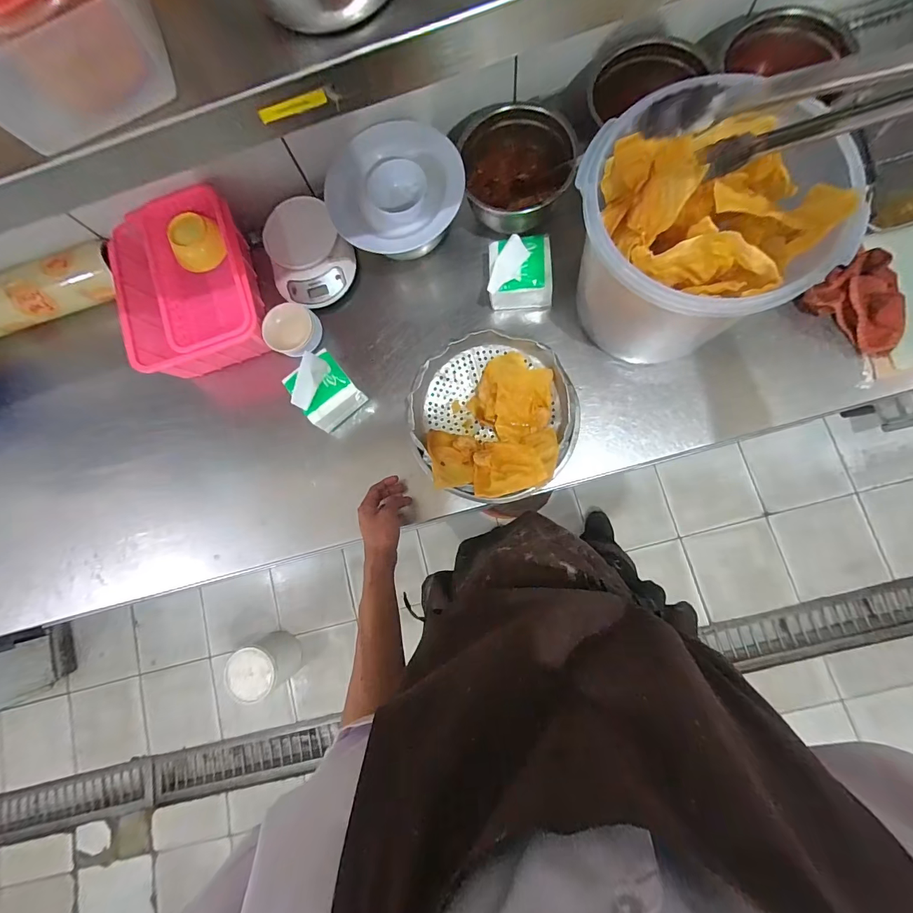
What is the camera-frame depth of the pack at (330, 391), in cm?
67.7
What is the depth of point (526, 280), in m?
0.623
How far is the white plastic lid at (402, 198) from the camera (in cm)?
65.0
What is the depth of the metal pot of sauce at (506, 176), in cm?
66.3
